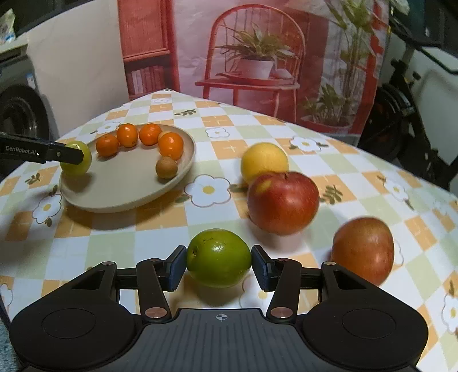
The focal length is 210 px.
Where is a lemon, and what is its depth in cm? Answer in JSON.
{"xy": [264, 162], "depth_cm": 21.6}
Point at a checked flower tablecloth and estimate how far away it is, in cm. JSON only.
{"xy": [120, 243], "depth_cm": 19.6}
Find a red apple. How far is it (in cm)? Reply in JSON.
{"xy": [283, 202], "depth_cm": 16.7}
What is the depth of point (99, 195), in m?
0.238
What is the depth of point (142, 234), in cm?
20.5
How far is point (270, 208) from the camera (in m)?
0.173
